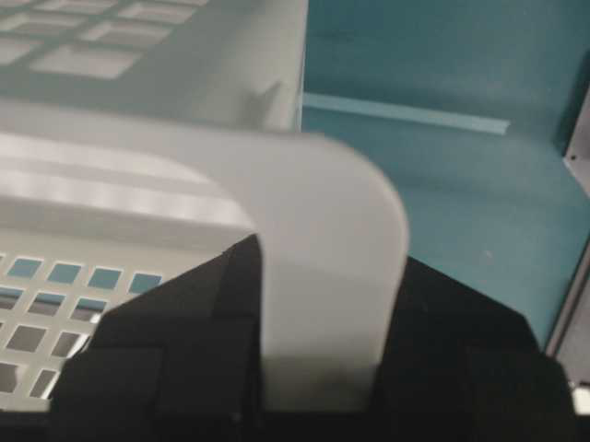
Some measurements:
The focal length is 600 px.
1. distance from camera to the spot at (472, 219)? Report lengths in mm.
600 millimeters
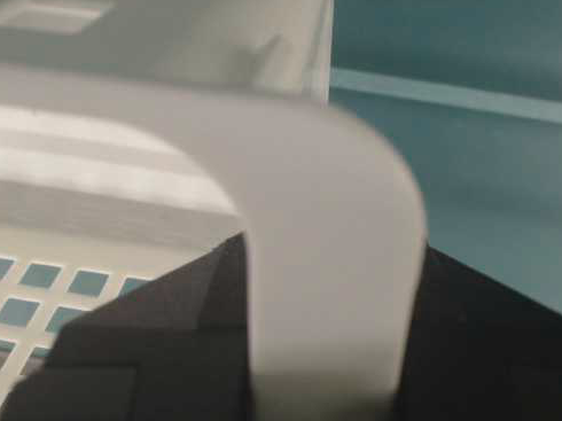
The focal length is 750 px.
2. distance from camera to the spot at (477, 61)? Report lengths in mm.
443 millimeters
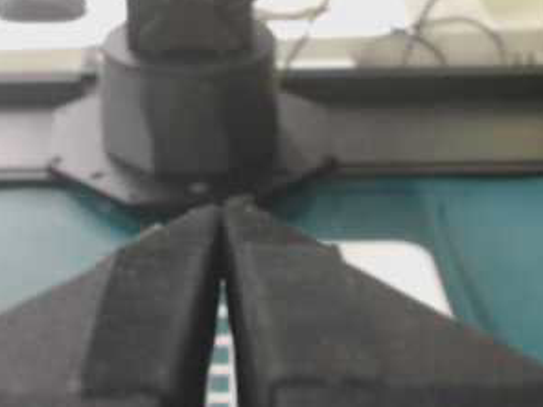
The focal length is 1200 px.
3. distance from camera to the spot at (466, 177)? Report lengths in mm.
771 millimeters
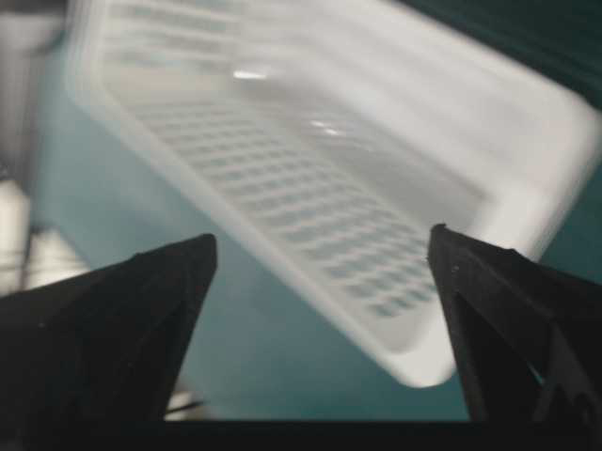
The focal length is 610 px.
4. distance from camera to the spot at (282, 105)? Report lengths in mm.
425 millimeters
